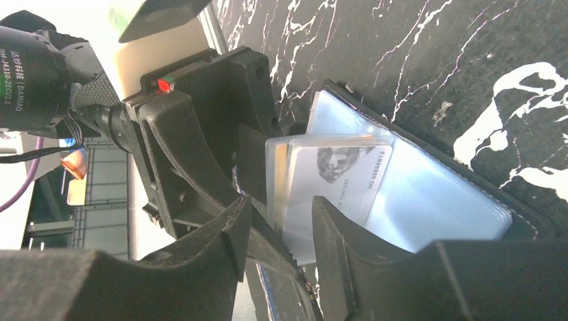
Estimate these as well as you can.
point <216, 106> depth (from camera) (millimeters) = 160
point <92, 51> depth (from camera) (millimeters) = 189
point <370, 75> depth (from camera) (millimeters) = 182
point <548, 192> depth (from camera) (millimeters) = 105
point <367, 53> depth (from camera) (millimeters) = 183
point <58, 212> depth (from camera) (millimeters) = 2117
